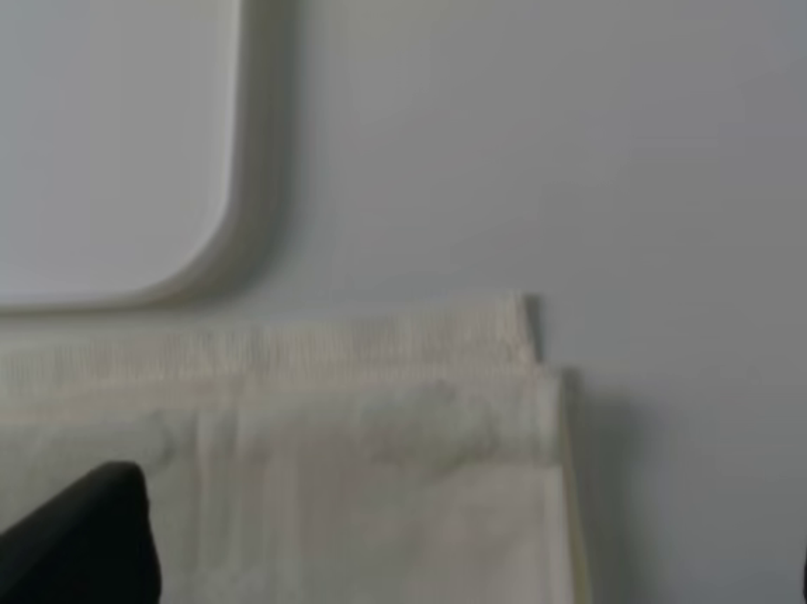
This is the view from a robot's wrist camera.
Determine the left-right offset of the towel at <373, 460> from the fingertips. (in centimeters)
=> Left: 2.2 cm
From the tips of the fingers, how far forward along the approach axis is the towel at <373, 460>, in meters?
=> 0.108 m
